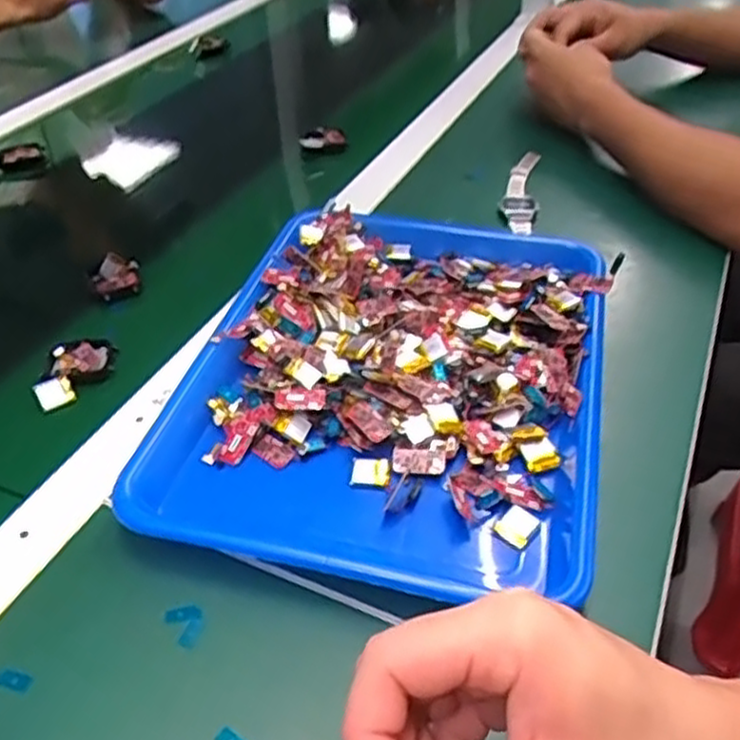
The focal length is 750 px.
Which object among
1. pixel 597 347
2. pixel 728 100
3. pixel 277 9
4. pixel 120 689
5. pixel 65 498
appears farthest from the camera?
pixel 277 9

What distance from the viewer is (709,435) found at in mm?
765

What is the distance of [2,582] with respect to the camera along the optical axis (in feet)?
1.255

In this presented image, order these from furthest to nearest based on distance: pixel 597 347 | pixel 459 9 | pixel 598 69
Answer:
pixel 459 9 → pixel 598 69 → pixel 597 347

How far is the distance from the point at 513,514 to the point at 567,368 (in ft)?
0.384

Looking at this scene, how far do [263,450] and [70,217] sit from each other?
3.345ft

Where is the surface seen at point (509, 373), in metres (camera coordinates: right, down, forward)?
(0.086, 0.002, 0.464)

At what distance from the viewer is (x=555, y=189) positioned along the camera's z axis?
0.734 meters

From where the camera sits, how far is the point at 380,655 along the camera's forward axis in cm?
22.1

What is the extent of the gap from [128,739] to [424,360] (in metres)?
0.267

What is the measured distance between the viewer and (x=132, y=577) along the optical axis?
386 mm

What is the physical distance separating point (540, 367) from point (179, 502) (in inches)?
9.18

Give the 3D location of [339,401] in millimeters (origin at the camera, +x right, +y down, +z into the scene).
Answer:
(-19, 20, 460)

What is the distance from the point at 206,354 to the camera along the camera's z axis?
1.569 feet

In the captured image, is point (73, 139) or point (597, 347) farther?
point (73, 139)

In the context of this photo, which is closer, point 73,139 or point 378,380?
point 378,380

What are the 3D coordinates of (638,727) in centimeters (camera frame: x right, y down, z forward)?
(7.5, 10.0, 21.1)

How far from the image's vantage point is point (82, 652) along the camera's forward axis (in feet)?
1.170

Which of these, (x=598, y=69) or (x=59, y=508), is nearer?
(x=59, y=508)

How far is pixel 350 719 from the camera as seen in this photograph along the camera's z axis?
21.7cm

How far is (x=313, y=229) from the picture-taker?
1.914ft

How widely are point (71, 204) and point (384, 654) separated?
1.248m

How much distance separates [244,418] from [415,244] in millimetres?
217
